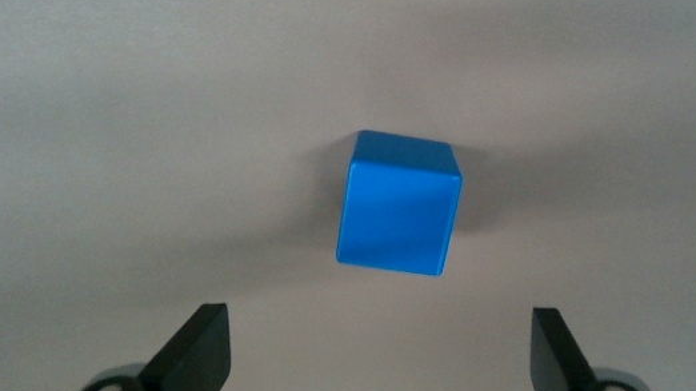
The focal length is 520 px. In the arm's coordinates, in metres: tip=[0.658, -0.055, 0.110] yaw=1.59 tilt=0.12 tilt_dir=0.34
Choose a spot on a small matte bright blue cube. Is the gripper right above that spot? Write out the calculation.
Small matte bright blue cube: pixel (403, 191)
Where the gripper would land: (387, 232)
Gap right in the image ≈ 0.007 m
Gap up in the image ≈ 0.019 m
Image right, in the arm's axes = (cos(yaw), sin(yaw)) = (cos(1.59), sin(1.59)) = (-0.019, 1.000)
Image up, in the arm's axes = (-sin(yaw), cos(yaw)) = (-1.000, -0.019)
Move = gap right * image right + gap up * image up = 0.007 * (-0.019, 1.000) + 0.019 * (-1.000, -0.019) = (-0.019, 0.007) m
New position = tip + move = (0.658, -0.055) + (-0.019, 0.007) = (0.639, -0.048) m
Length of the move = sqrt((-0.019)^2 + 0.007^2) = 0.02025 m
Lined up (within 0.02 m)? 0.02025 >= 0.02, so no
